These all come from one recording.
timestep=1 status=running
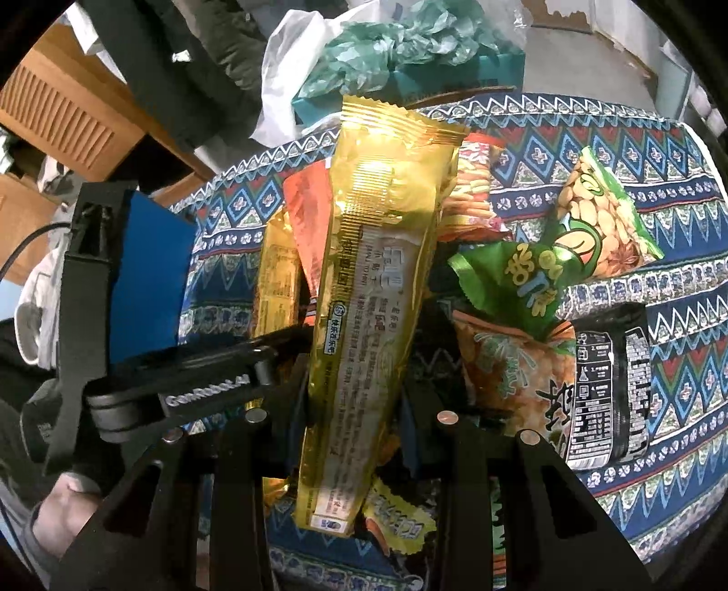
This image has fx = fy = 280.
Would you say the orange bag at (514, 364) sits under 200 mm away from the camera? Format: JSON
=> {"estimate": true}
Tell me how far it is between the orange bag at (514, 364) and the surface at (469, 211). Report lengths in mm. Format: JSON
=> {"estimate_mm": 90}
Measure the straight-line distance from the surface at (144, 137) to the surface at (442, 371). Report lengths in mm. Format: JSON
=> {"estimate_mm": 862}
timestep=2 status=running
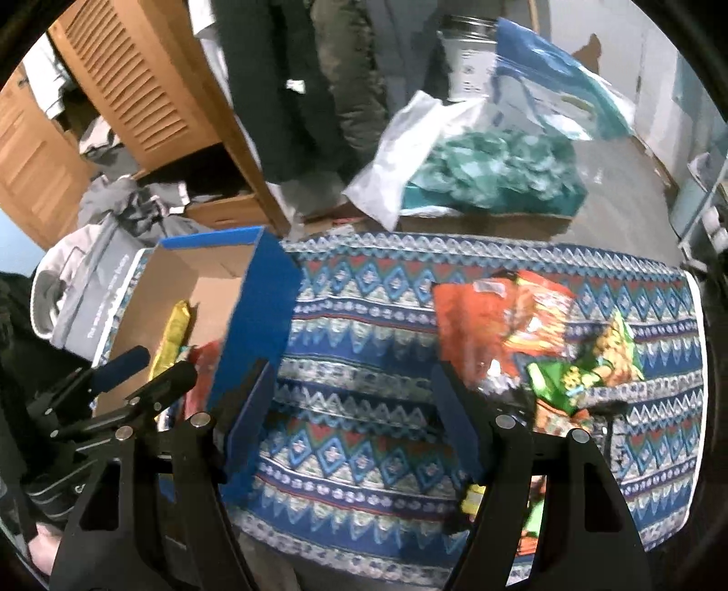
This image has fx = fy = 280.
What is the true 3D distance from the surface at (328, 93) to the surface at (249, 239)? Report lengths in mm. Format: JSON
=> {"estimate_mm": 325}
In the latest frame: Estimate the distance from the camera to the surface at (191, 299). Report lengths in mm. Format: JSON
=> {"estimate_mm": 436}
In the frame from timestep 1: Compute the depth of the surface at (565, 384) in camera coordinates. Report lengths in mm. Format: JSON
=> {"estimate_mm": 100}
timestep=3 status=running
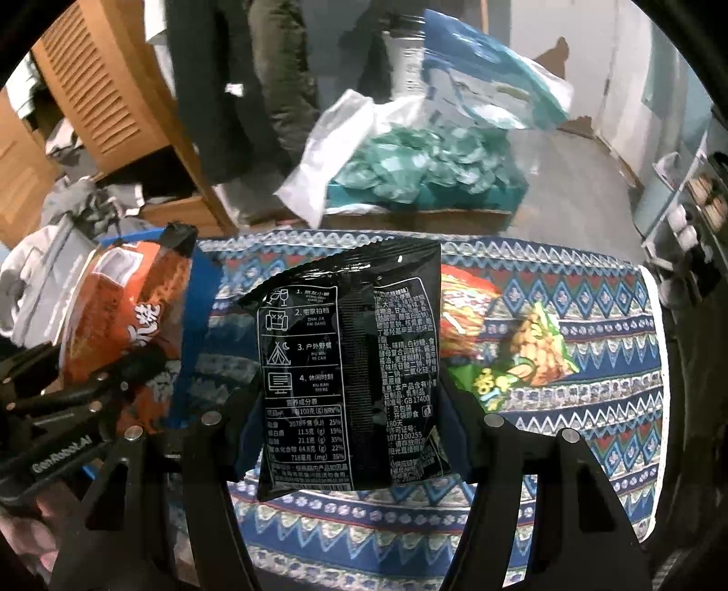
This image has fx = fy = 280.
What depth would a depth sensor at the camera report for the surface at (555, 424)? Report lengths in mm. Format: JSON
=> {"estimate_mm": 221}
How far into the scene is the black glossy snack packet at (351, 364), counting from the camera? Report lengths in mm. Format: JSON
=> {"estimate_mm": 98}
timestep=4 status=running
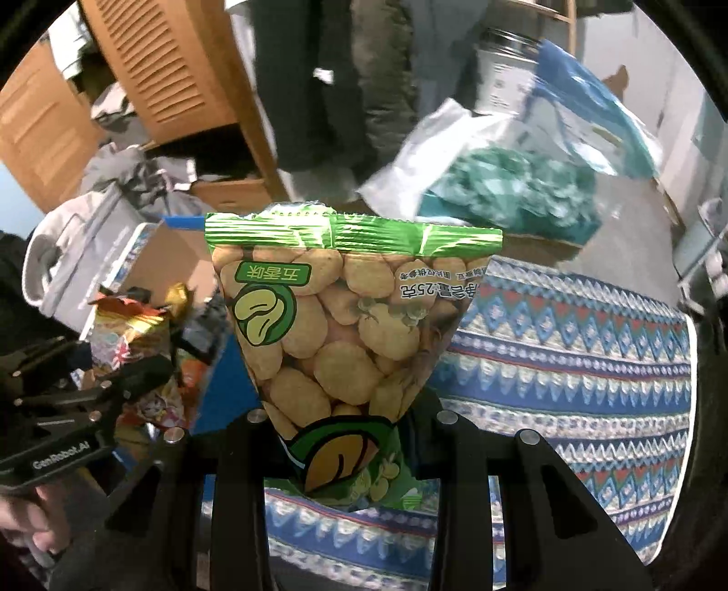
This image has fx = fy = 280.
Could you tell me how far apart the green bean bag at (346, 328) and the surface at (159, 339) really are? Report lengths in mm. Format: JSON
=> {"estimate_mm": 130}
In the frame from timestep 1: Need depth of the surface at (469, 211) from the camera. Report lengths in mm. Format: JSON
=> {"estimate_mm": 151}
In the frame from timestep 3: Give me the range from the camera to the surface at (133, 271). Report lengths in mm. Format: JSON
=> {"estimate_mm": 113}
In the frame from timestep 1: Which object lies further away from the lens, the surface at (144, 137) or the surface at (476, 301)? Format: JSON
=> {"estimate": "surface at (144, 137)"}
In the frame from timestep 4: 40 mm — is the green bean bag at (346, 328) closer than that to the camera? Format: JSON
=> {"estimate": false}
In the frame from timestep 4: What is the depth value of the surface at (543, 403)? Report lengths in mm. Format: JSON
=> {"estimate_mm": 248}
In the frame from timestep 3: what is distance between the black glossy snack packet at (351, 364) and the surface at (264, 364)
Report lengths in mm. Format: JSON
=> {"estimate_mm": 32}
